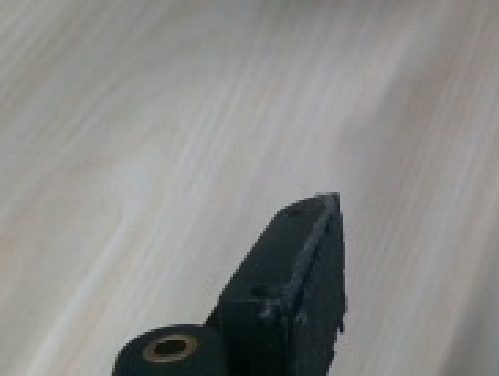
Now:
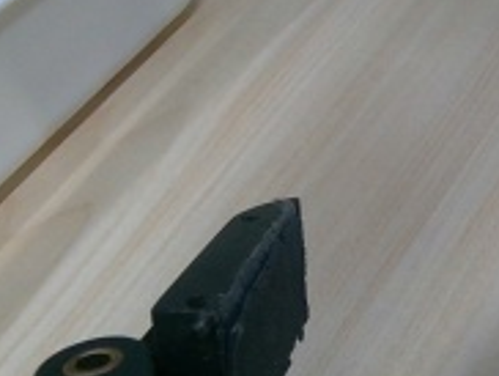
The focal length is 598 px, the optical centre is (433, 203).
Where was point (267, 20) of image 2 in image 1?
[49, 284]
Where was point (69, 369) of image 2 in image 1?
on the gripper
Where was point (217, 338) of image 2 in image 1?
on the gripper
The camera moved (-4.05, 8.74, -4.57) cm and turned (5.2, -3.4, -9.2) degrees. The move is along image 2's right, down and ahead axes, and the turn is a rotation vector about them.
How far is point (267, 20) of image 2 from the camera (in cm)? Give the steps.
Same point in image 1: (49, 284)
Lens distortion: small
Corrected for the turn = (49, 284) rotated by (-5.2, 3.4, 9.2) degrees = (81, 277)
Shift in y = 277 - 20 = 257 px
Pixels from centre = 277 - 203 = 74 px
Depth = (focal length * move down - pixels from centre * move ahead) / shift = (598 * 8.74 - 74 * (-4.57)) / 257 = (5226.52 - (-338.18)) / 257 = 5564.7 / 257 = 21.7 cm
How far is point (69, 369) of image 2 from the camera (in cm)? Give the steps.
Same point in image 1: it moves with the camera, so can't triangulate
Estimated depth ~ 6.4 cm
